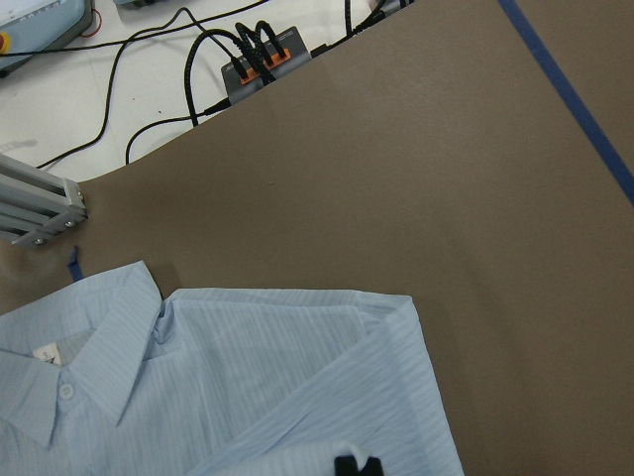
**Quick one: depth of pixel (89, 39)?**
roughly 585 millimeters

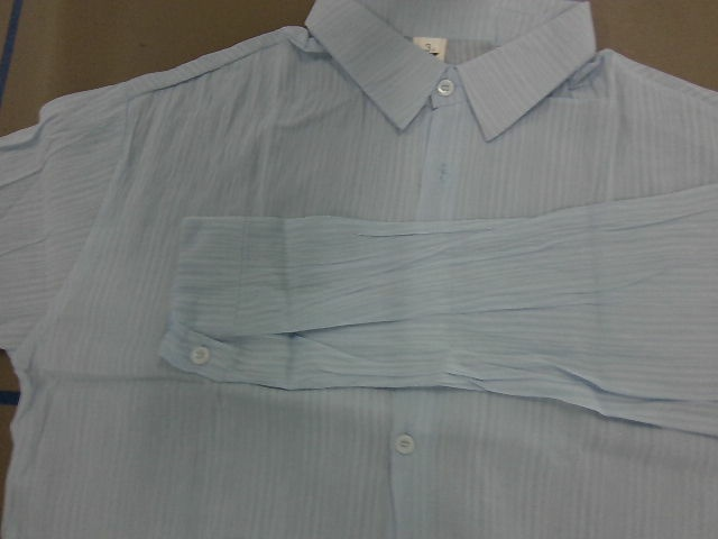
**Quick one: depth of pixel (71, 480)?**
roughly 355 millimeters

